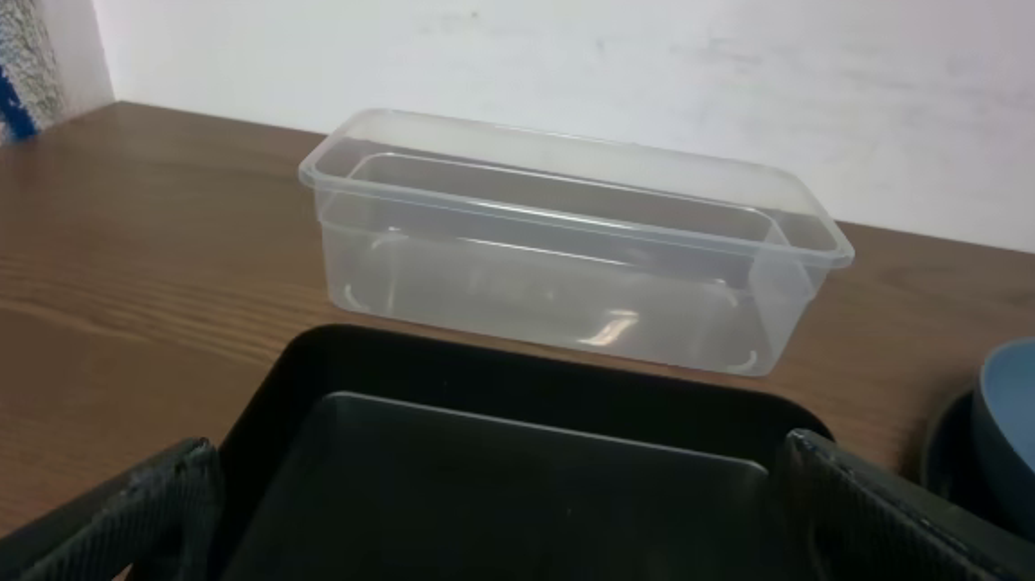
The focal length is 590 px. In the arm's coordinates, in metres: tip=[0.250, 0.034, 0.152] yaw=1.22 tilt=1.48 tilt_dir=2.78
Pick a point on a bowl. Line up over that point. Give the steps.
Bowl: at (1021, 411)
Spot straight below the gripper: below the image
Gap right in the image ≈ 0.327 m
Gap up in the image ≈ 0.181 m
Image right, in the arm's axes = (cos(yaw), sin(yaw)) = (cos(1.22), sin(1.22)) = (0.344, 0.939)
Image up, in the arm's axes = (-sin(yaw), cos(yaw)) = (-0.939, 0.344)
Move = gap right × image right + gap up × image up = 0.327 × (0.344, 0.939) + 0.181 × (-0.939, 0.344) = (-0.057, 0.369) m
Goal = tip + move = (0.250, 0.034) + (-0.057, 0.369) = (0.193, 0.403) m
Distance to move = √((-0.057)² + 0.369²) = 0.373 m
Lined up before the move (within 0.02 m)? 0.373 ≥ 0.02, so no
